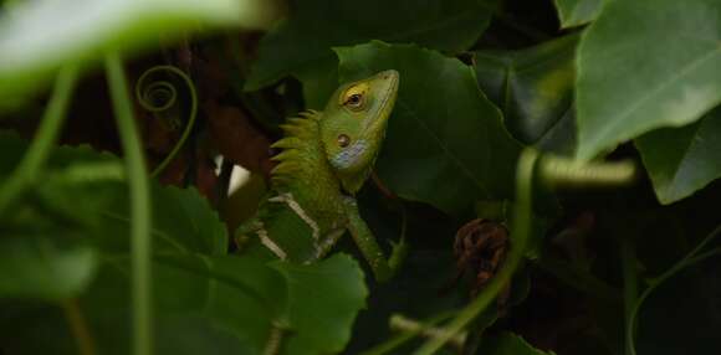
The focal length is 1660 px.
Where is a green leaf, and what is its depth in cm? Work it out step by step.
Pixel: (436, 128)
Edges: (373, 41), (487, 197)
Apparent size = sqrt((487 - 373)^2 + (197 - 41)^2) = 193 px
True size: about 5.8 cm
Depth = focal length * true size / apparent size = 1660 * 5.8 / 193 = 49.9 cm
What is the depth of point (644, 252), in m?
0.553
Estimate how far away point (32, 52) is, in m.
0.299
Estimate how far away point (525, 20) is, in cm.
55.8
